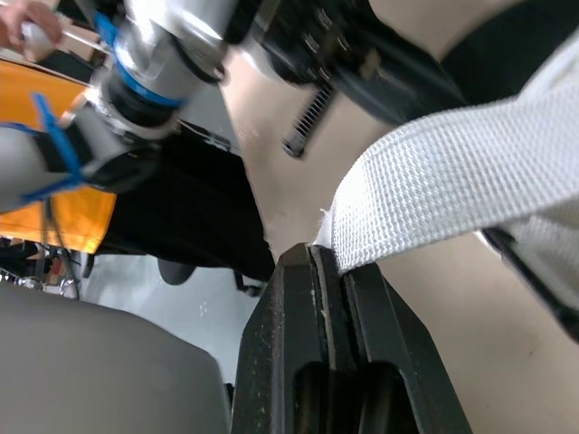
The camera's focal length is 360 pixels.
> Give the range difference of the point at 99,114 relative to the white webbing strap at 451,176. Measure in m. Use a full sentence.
The depth of the point at 99,114 exceeds that of the white webbing strap at 451,176 by 0.198 metres.
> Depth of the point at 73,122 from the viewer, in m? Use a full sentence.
Relative to the camera, the point at 73,122 sits at a depth of 0.270 metres.
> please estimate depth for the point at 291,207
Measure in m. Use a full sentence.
The distance from the camera to the point at 291,207 is 0.284 metres.
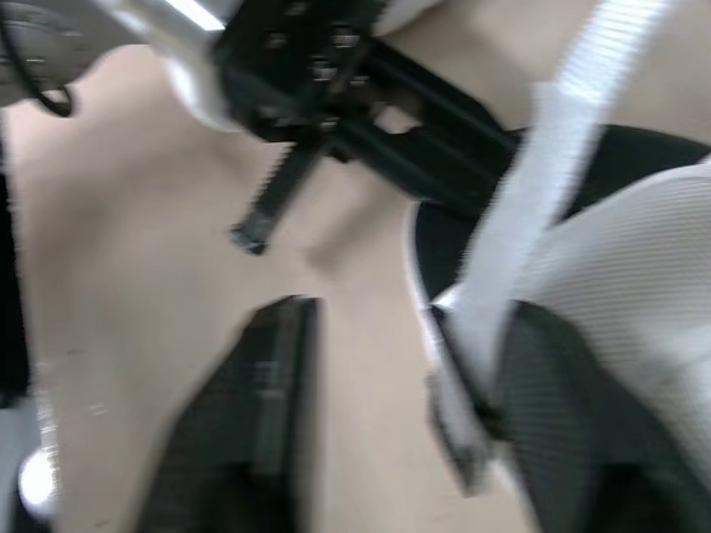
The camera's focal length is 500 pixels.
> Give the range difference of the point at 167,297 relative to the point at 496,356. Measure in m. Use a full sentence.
The depth of the point at 167,297 exceeds that of the point at 496,356 by 0.126 metres.
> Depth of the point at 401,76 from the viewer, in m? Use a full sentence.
Relative to the camera, the point at 401,76 sits at a depth of 0.137 metres.
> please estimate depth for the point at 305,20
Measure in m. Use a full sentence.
The distance from the camera to the point at 305,20 is 0.125 metres.
